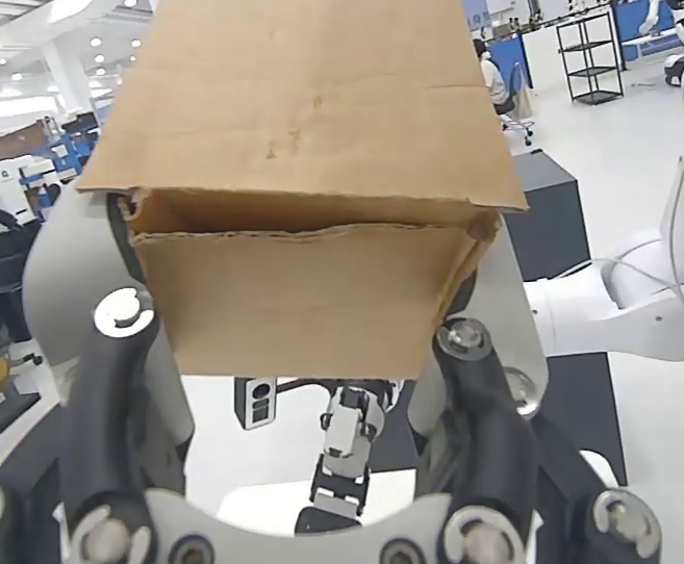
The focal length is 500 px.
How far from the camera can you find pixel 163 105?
0.100 metres

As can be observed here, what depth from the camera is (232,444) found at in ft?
7.008

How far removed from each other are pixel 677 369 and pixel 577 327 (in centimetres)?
166.2

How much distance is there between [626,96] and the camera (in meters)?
5.830

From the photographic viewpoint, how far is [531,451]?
79 mm

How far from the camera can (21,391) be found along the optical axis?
3.004m

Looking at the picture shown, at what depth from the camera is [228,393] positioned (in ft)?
8.236

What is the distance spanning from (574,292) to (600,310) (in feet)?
0.097

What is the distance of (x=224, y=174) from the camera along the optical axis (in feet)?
0.309

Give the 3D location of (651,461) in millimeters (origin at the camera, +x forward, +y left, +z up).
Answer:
(1575, -907, -525)

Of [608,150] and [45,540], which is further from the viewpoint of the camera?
[608,150]

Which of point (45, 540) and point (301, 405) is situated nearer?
point (45, 540)

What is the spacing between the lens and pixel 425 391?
0.100 metres

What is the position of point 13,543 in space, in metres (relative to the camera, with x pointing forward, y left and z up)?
(0.071, 0.047, -0.038)

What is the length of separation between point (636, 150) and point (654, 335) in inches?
172.21

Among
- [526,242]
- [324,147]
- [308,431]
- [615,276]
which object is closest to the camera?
[324,147]

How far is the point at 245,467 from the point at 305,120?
6.768 ft

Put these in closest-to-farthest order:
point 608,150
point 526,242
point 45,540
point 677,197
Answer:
point 45,540 < point 677,197 < point 526,242 < point 608,150

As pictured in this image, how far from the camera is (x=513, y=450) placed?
7.8 cm

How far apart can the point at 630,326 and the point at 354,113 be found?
19.43 inches

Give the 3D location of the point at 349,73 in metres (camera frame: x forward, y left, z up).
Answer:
(0.109, -0.002, 0.047)

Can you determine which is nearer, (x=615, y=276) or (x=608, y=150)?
(x=615, y=276)
